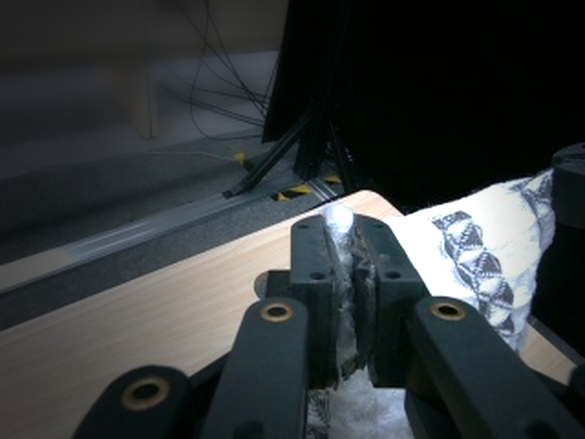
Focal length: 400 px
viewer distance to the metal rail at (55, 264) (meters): 1.13
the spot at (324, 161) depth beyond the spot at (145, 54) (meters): 0.32
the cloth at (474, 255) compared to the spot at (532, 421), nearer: spot at (532, 421)
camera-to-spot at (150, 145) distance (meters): 1.61
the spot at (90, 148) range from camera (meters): 1.52
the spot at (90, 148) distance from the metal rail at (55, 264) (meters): 0.56
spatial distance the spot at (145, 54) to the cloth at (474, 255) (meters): 1.51
